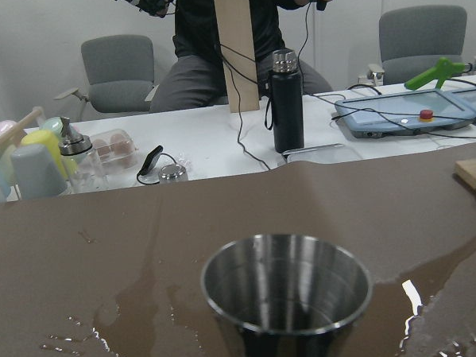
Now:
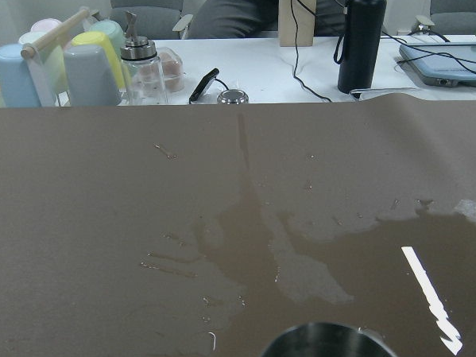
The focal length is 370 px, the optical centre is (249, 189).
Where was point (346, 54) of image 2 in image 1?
[275, 121]
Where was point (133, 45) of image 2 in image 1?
[70, 143]
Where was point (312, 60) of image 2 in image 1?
[257, 124]
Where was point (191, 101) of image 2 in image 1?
[139, 176]
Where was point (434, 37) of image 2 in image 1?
[371, 90]
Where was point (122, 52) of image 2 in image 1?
[61, 149]
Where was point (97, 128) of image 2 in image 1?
[34, 220]
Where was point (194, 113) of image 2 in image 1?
[120, 197]
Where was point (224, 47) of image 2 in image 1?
[179, 118]
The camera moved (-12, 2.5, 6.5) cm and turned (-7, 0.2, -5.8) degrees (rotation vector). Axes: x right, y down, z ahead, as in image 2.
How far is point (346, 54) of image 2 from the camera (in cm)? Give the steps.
Same point in image 1: (275, 121)
Lens distortion: small
Without the rotation = (275, 121) rotated by (7, -0.2, 5.8) degrees = (284, 76)
Disparity in x = 284 − 346 = -62 px
Pixels from centre = 284 − 249 = 35 px
Depth = (focal length × move right − pixels from centre × move ahead) ÷ disparity = (370 × (-12) − 35 × 6.5) ÷ (-62) = (-4440 − 227.5) ÷ (-62) = -4667.5 ÷ (-62) = 75.3 cm
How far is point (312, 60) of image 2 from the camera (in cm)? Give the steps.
Same point in image 1: (257, 124)
Lens distortion: small
Without the rotation = (257, 124) rotated by (7, -0.2, 5.8) degrees = (265, 77)
Disparity in x = 265 − 312 = -47 px
Pixels from centre = 265 − 249 = 16 px
Depth = (focal length × move right − pixels from centre × move ahead) ÷ disparity = (370 × (-12) − 16 × 6.5) ÷ (-47) = (-4440 − 104) ÷ (-47) = -4544 ÷ (-47) = 96.7 cm
